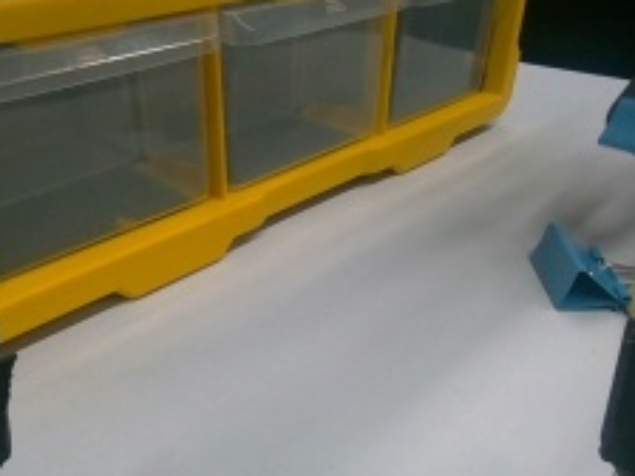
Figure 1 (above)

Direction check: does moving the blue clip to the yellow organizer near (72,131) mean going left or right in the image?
left
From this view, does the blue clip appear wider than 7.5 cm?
no
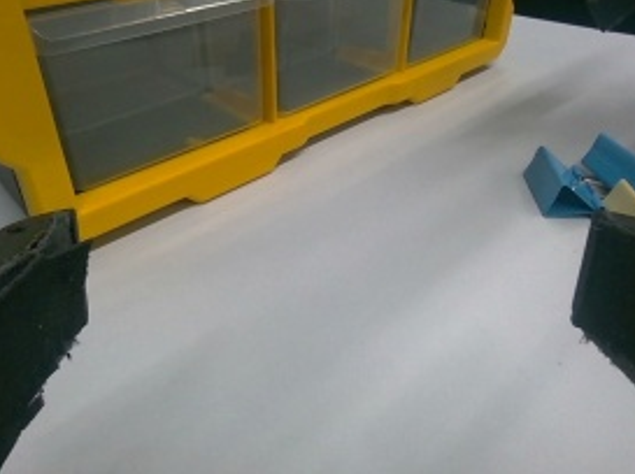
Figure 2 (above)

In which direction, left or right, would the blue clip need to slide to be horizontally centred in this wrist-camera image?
left
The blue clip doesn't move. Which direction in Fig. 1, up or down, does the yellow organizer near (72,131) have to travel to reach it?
down
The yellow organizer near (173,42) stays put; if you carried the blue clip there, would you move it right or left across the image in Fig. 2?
left
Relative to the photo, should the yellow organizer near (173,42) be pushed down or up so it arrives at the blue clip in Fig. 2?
down
